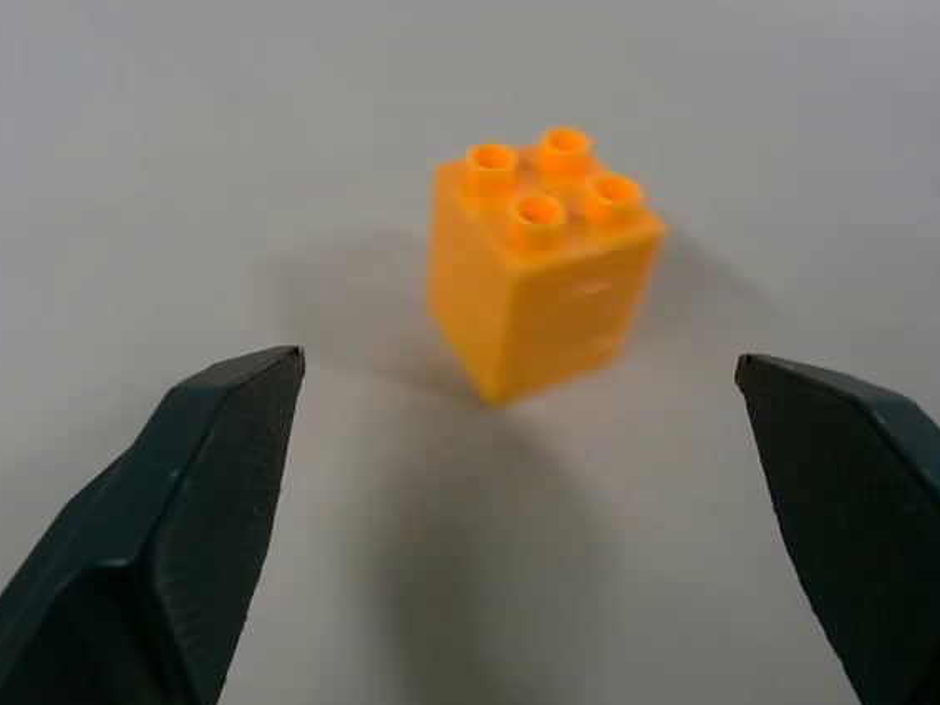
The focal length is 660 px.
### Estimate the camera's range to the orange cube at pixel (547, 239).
11.3 centimeters

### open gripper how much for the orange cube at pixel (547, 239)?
5.0 centimeters

